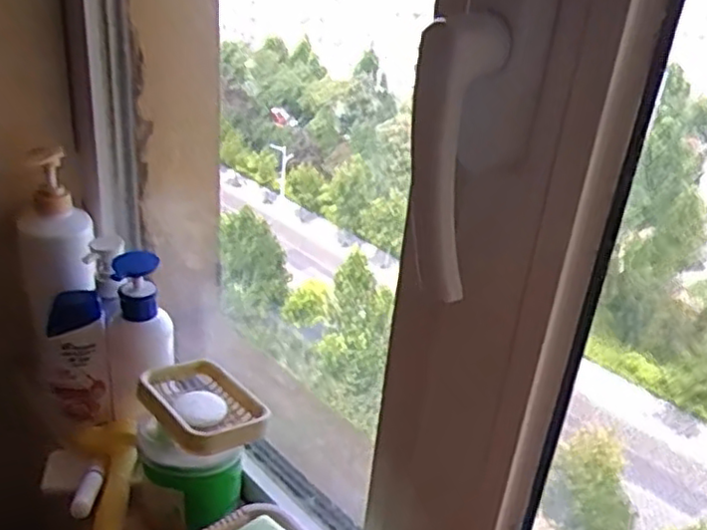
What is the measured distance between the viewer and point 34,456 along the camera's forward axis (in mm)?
837

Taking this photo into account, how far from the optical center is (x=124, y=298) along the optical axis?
0.670m

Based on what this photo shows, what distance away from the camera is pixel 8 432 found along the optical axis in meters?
0.828

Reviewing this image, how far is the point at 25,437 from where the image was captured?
0.834m

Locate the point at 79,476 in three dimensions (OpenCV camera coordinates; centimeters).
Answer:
(-25.9, 20.0, 65.8)

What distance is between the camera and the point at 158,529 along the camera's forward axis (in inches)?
24.94

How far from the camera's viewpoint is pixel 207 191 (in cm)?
104.3

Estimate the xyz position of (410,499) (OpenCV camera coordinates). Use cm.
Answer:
(4.3, 17.8, 52.9)

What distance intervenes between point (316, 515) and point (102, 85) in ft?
1.624

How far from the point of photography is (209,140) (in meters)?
1.014

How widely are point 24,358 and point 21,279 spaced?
0.363ft

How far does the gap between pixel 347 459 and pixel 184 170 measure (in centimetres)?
54.5

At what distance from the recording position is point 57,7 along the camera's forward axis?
0.619 m

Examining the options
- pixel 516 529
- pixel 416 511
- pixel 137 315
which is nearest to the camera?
pixel 516 529

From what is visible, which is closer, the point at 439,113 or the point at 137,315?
the point at 439,113

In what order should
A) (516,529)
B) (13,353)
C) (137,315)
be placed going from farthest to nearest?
(13,353), (137,315), (516,529)

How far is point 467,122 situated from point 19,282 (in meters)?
0.607

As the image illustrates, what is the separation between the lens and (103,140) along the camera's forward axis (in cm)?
76.9

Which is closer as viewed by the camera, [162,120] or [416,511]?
[416,511]

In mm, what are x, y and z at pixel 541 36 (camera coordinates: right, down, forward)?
(84, -102, 311)

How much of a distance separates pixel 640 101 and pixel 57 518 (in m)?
0.797

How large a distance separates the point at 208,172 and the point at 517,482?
74.2 centimetres
